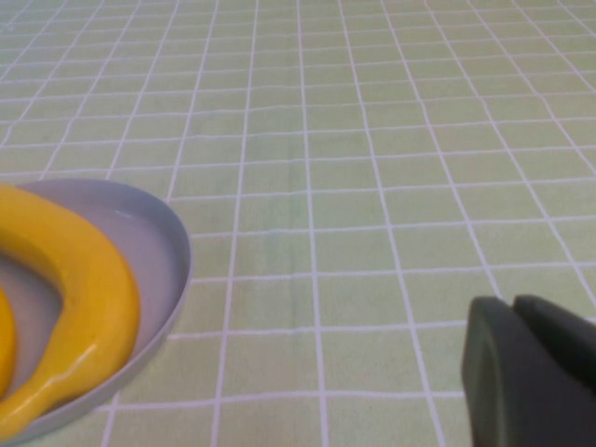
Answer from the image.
From where this photo was taken, how far away is the point at (419, 272)? Answer in inches.

13.1 inches

what is distance between the point at (195, 358) and the point at (359, 18)
Answer in inches.

19.2 inches

Find which of the point at (178, 363) and the point at (584, 223) lies farther from the camera.

The point at (584, 223)

Which is at a greater distance from the camera, the point at (131, 74) or the point at (195, 358)?

The point at (131, 74)

Would the point at (252, 426) be more than 6 inches from the camera in this shot? Reply YES or NO.

YES

Estimate depth: the point at (359, 18). Answer in inches.

25.5 inches

